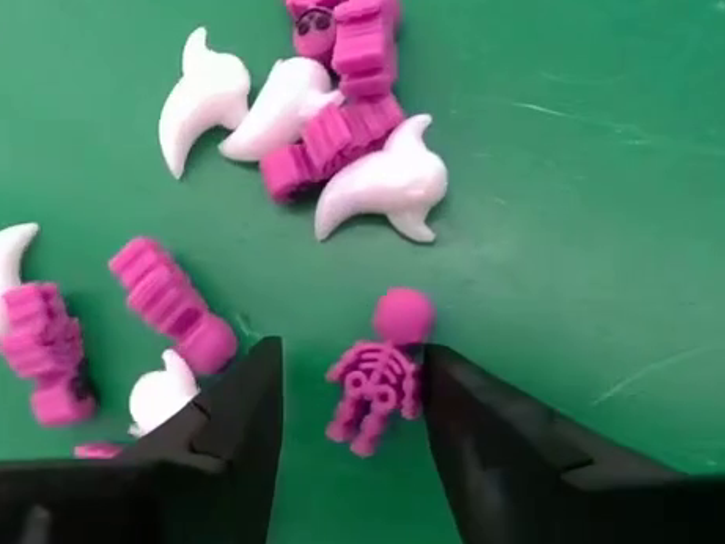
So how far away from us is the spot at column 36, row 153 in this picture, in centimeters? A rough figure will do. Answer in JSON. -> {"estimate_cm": 13}
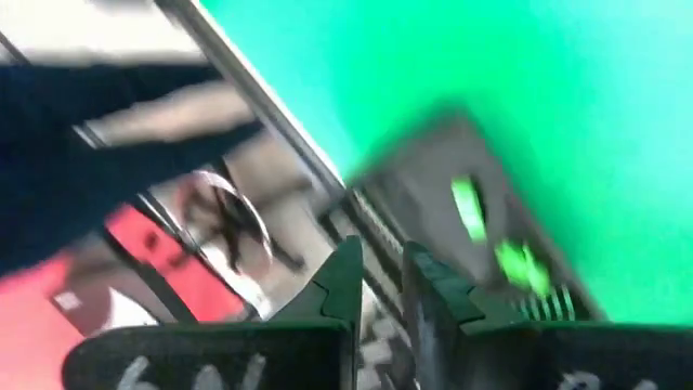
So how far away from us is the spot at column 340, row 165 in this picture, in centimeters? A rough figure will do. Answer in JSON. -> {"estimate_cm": 26}
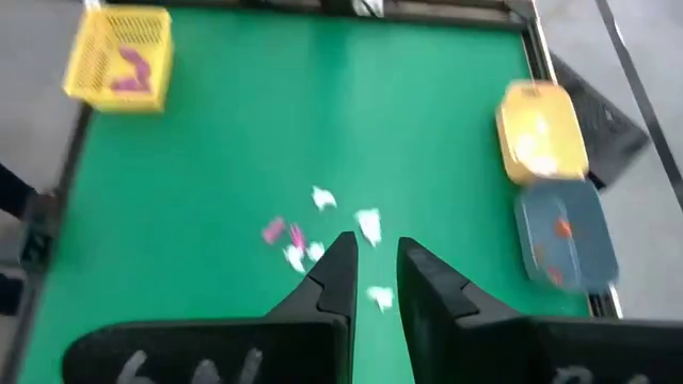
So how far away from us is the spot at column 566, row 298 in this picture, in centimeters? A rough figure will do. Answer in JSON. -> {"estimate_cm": 48}
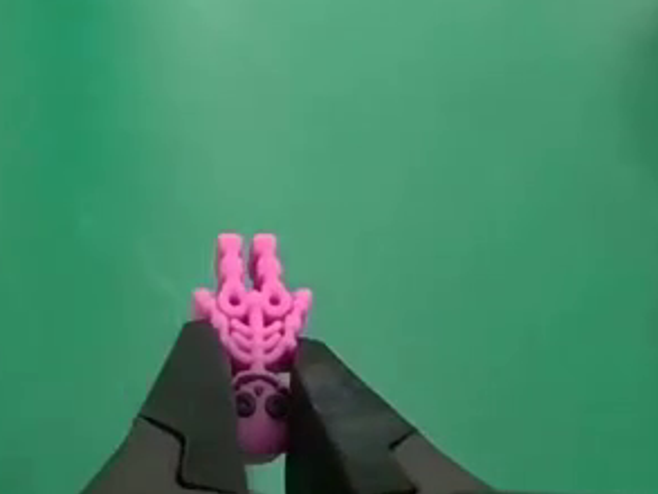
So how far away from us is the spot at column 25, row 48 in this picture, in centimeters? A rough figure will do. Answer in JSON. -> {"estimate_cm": 17}
